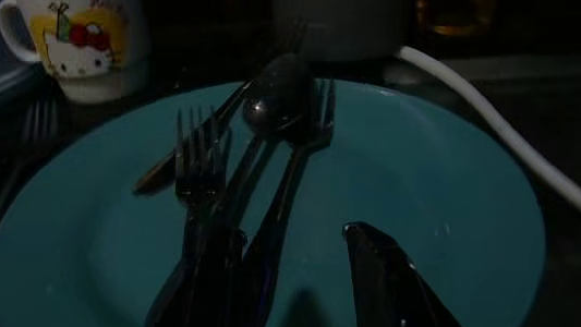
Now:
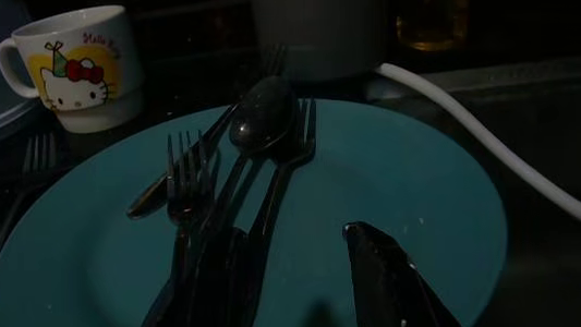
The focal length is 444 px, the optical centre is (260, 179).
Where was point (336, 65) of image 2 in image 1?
[355, 46]
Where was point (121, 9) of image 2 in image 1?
out of view
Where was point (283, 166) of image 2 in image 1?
[300, 149]
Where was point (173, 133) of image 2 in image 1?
[184, 108]
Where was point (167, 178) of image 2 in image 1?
[175, 155]
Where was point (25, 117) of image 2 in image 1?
[25, 82]
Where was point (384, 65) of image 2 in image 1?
[405, 49]
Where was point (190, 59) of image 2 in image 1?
[199, 30]
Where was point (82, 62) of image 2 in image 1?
[88, 27]
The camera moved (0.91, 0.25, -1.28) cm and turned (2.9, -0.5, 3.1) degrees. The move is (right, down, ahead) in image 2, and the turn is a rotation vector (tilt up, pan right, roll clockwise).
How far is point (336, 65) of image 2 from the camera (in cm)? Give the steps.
Same point in image 1: (355, 46)
Lens distortion: small
Corrected for the turn = (355, 46) rotated by (-2.9, 0.5, -3.1) degrees = (351, 65)
Disparity in x = 351 - 336 = 15 px
Pixels from centre = 351 - 260 = 91 px
Depth = (focal length * move right - pixels from centre * move ahead) / disparity = (444 * 0.91 - 91 * (-1.28)) / 15 = (404.04 - (-116.48)) / 15 = 520.52 / 15 = 34.7 cm
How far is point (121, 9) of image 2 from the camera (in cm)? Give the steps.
Same point in image 1: out of view, so can't triangulate
Depth: about 34.7 cm
